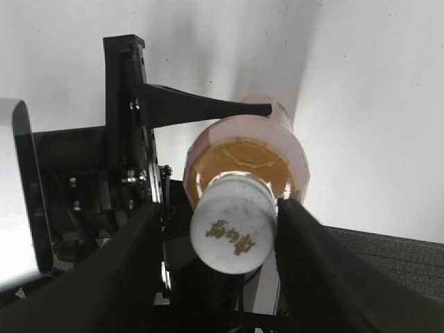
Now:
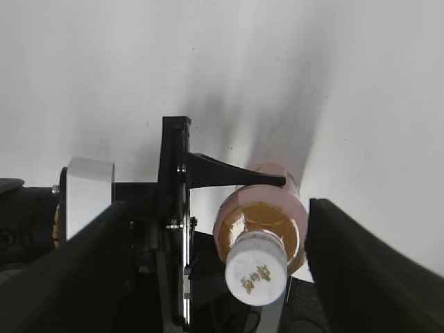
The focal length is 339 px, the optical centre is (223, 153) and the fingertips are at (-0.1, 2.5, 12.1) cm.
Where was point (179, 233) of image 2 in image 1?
[141, 186]
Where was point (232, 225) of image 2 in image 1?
[201, 169]
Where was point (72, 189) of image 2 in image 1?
out of view
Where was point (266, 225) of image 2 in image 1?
[246, 167]
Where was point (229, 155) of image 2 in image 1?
[208, 89]
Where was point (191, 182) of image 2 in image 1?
[148, 121]
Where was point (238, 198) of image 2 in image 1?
[209, 136]
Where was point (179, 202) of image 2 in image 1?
[136, 149]
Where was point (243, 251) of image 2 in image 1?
[214, 202]
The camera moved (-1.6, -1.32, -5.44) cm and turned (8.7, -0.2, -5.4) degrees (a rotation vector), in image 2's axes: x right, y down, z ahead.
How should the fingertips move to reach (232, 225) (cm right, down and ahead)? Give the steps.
Match in image 1: (201, 169)
Lens distortion: small
Without the rotation = (201, 169) rotated by (-8.7, 0.2, 5.4) degrees = (198, 219)
Parallax in x = 198 − 232 = -34 px
Pixels from centre = 198 − 223 = -25 px
Depth = (focal length × move right − pixels from centre × move ahead) ÷ parallax = (339 × (-1.6) − (-25) × (-5.44)) ÷ (-34) = (-542.4 − 136) ÷ (-34) = -678.4 ÷ (-34) = 20.0 cm
Right of the camera = (x − centre x) × depth ÷ focal length = (232 − 223) × 20.0 ÷ 339 = 0.5 cm
Down from the camera = (y − centre y) × depth ÷ focal length = (225 − 153) × 20.0 ÷ 339 = 4.2 cm
Offset = (right, down, depth) − fingertips = (0.5, 4.2, 20.0) − (-0.1, 2.5, 12.1) = (0.6, 1.7, 7.9) cm
Would the fingertips close on that exact spot? no
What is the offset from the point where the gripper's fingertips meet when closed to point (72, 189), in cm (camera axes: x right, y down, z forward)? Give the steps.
Match in image 1: out of view, so can't triangulate
Depth ≈ 17.3 cm
Right of the camera = (x − centre x) × depth ÷ focal length = (72 − 223) × 17.3 ÷ 339 = -7.7 cm
Down from the camera = (y − centre y) × depth ÷ focal length = (189 − 153) × 17.3 ÷ 339 = 1.8 cm
Offset = (right, down, depth) − fingertips = (-7.7, 1.8, 17.3) − (-0.1, 2.5, 12.1) = (-7.6, -0.7, 5.2) cm
Would the fingertips close on that exact spot? no
